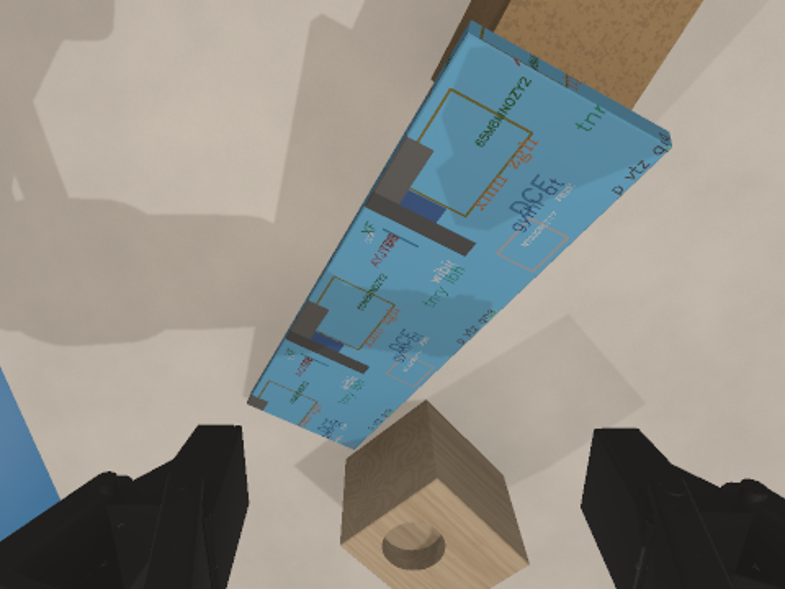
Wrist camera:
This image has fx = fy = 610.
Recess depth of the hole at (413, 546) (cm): 1.1
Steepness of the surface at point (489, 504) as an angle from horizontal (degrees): 90
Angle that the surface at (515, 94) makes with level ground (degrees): 27
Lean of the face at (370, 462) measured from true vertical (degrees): 0
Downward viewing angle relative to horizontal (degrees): 67
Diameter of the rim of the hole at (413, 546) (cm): 2.6
